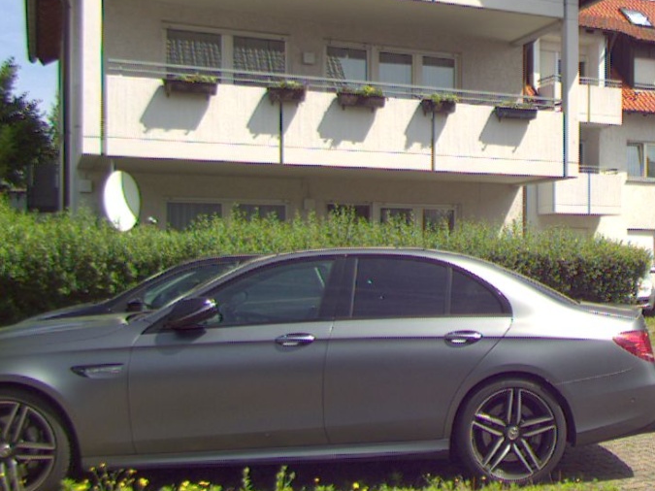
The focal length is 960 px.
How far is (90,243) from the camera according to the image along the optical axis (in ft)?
45.4

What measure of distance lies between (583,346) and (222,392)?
2214 mm

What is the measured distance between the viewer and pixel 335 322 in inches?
231

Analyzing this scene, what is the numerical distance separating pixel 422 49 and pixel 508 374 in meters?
13.3

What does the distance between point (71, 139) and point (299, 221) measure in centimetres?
376

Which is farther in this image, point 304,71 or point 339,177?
point 339,177

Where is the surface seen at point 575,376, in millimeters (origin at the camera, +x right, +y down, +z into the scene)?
(1548, 796, 5811)

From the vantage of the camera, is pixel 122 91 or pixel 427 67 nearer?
pixel 122 91

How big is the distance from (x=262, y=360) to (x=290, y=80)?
9.63 m

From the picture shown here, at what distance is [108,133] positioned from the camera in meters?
14.5

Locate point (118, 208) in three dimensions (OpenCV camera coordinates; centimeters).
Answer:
(-290, -51, 1474)

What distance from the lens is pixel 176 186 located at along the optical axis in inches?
668

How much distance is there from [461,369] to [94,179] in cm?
1190

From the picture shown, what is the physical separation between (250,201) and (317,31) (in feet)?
10.4

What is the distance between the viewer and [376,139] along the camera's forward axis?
15517 millimetres

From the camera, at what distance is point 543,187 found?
93.8ft

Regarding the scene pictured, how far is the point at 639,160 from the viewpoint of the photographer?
100 feet

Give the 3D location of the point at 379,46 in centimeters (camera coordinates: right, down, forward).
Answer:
(103, -360, 1812)

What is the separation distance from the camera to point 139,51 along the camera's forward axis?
664 inches

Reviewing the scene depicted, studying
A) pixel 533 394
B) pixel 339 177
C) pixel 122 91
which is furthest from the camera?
pixel 339 177

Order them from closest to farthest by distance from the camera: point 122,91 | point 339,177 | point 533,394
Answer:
point 533,394
point 122,91
point 339,177

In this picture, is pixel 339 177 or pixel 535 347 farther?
pixel 339 177

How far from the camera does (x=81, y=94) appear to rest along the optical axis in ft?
47.1
